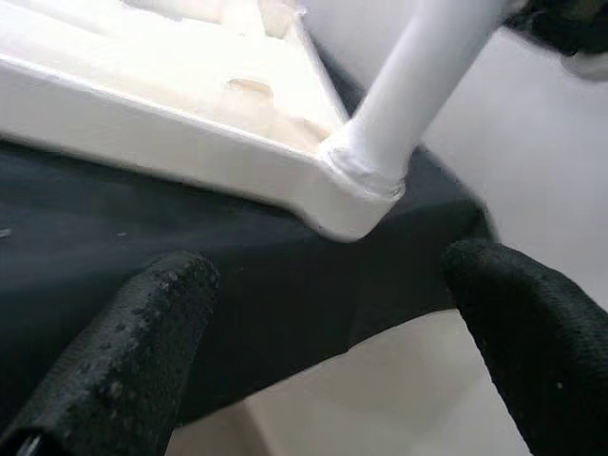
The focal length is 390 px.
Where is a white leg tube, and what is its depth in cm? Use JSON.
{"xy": [442, 42], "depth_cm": 18.4}
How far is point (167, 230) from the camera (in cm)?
17.1
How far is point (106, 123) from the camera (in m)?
0.17
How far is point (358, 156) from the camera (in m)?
0.21
